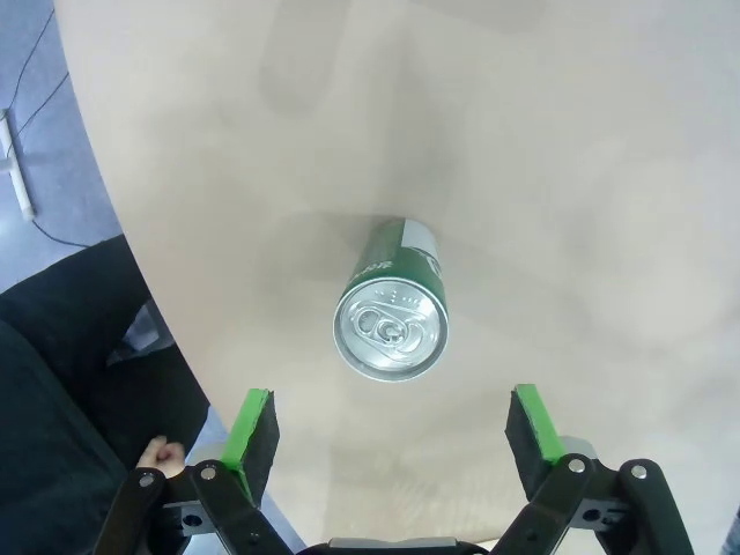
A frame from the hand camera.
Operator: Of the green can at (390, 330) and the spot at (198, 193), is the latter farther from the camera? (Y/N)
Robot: Y
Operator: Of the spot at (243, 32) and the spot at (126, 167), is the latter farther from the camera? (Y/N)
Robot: Y
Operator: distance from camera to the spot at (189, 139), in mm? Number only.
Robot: 289
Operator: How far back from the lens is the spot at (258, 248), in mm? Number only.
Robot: 313
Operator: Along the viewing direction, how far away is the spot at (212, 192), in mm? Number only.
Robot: 302
